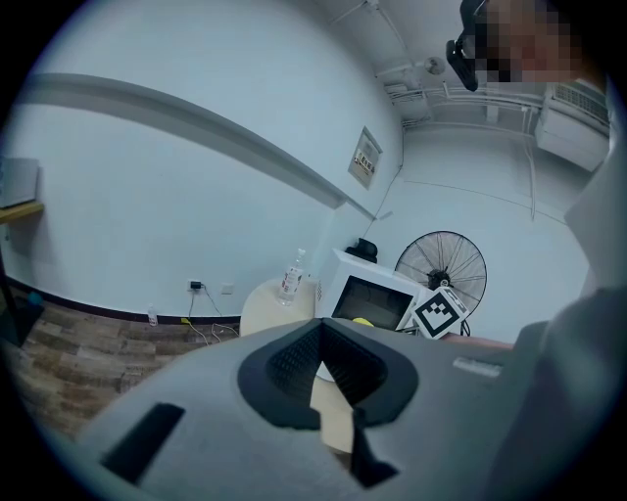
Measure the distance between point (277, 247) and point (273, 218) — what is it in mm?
253

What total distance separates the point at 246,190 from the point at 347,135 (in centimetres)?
100.3

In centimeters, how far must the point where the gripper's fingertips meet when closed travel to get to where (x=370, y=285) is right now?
40.5

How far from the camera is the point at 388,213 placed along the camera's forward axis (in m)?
1.81

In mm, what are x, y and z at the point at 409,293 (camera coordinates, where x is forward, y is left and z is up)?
(474, -340, -164)

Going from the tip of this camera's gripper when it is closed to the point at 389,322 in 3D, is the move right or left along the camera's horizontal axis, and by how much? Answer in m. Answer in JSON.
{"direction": "right", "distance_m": 0.273}

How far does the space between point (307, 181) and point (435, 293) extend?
49.88 inches

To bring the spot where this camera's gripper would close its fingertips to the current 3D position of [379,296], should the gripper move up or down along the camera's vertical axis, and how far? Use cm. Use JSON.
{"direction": "down", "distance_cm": 11.4}

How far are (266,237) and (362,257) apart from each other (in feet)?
3.71

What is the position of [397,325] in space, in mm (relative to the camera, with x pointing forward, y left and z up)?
(494, -317, -301)

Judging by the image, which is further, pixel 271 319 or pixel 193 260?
pixel 193 260

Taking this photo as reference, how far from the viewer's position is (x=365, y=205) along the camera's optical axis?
1.63 m

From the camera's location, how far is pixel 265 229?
114.3 cm

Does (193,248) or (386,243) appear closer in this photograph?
(193,248)

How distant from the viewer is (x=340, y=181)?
1.26m

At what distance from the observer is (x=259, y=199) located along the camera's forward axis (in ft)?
3.38

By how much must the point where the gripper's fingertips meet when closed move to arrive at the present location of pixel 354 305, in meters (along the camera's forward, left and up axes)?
(0.373, -0.125, -0.146)

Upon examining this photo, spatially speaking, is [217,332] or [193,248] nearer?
[193,248]

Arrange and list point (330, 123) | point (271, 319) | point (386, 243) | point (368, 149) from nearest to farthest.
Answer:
point (271, 319) → point (330, 123) → point (368, 149) → point (386, 243)

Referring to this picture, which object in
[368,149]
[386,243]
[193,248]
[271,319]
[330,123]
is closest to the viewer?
[271,319]

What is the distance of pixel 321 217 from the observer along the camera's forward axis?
1484 millimetres

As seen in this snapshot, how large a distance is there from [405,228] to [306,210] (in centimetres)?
123.4

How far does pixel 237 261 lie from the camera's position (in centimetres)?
106.7

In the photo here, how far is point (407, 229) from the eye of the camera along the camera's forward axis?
1.64m

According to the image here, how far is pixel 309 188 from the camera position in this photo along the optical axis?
127.7 centimetres

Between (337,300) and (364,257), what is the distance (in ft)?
4.46

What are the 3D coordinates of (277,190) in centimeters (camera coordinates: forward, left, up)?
(110.1, 29.8, 45.8)
